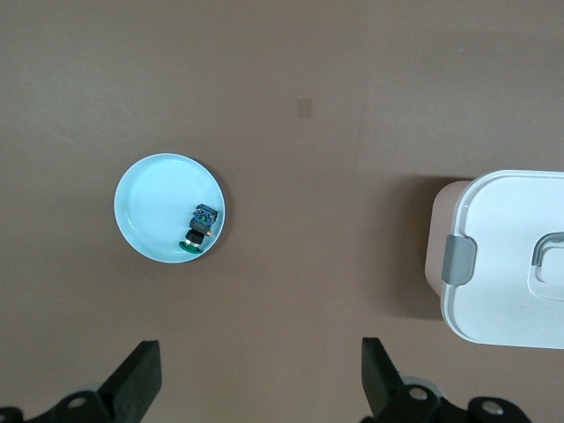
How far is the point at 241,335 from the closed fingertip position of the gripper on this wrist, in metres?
0.491

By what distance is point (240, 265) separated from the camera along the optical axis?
0.601 m

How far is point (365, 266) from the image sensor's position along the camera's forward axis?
23.63 inches

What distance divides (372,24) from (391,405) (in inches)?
22.46

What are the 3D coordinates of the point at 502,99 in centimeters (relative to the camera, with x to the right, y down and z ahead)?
(35.5, -18.9, 55.0)

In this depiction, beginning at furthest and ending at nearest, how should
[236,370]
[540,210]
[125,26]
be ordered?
[236,370], [125,26], [540,210]

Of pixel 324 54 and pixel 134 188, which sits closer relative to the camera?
pixel 324 54

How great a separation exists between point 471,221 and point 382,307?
9.74 inches

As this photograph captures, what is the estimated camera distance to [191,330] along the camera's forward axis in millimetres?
623

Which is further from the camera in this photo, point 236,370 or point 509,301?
point 236,370

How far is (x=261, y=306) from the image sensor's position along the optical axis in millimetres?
614

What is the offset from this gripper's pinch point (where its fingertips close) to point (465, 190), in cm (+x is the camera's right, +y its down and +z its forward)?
(24.4, -9.4, 27.4)

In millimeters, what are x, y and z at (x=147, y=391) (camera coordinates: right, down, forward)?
(-55, 70, 135)

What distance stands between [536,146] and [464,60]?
188 millimetres

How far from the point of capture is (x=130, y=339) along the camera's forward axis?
62.7 cm

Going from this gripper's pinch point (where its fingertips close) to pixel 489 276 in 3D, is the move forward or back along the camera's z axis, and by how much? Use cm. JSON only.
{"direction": "forward", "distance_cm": 27.7}

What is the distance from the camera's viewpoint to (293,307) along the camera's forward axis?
0.614m

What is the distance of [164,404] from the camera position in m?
0.649

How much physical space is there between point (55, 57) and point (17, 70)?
0.216 feet

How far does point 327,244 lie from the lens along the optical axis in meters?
0.594

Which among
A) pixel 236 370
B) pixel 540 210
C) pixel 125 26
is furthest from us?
pixel 236 370

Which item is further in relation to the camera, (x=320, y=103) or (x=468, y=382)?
(x=468, y=382)

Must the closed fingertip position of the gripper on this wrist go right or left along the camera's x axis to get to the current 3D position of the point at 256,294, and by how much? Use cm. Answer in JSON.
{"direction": "left", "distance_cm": 3.9}

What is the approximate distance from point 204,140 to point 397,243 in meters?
0.372

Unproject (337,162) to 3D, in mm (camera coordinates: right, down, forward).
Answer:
(89, -88, 569)

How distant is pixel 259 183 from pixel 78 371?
49.5cm

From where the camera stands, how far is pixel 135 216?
1.923 feet
